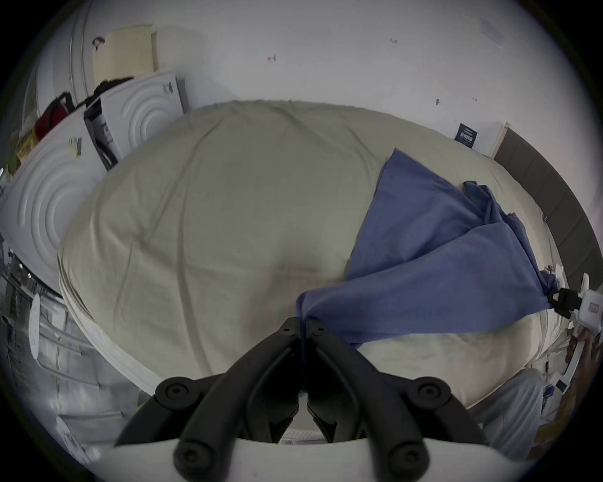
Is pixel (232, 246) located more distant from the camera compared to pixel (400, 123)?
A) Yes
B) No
B

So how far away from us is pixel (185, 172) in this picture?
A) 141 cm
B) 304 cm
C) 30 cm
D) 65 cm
C

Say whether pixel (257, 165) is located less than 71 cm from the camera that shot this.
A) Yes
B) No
A

